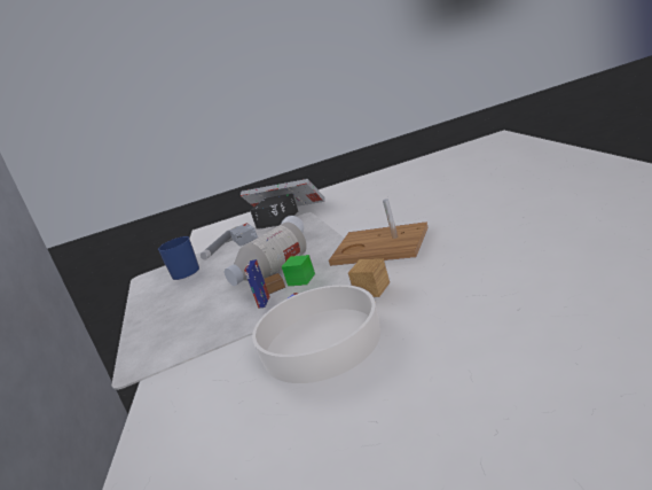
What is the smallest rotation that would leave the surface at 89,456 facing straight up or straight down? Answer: about 90 deg
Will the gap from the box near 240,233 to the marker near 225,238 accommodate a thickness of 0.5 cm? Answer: yes
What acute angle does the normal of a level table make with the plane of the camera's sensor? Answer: about 21 deg
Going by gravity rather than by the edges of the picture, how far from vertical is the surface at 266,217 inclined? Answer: about 0 deg
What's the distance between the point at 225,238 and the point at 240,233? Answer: about 5.8 cm
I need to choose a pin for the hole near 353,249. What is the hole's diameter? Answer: about 3.7 cm
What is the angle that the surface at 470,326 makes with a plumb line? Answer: about 90 deg
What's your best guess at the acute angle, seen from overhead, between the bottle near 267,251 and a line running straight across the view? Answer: about 46 deg
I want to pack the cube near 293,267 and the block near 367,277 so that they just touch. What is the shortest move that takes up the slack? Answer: about 9.3 cm
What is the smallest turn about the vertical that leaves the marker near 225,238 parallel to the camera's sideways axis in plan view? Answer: about 72 deg
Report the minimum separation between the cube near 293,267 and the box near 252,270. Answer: about 3.3 cm
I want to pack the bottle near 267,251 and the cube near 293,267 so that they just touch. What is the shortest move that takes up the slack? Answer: about 2.7 cm
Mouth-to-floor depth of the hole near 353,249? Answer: about 0.4 cm
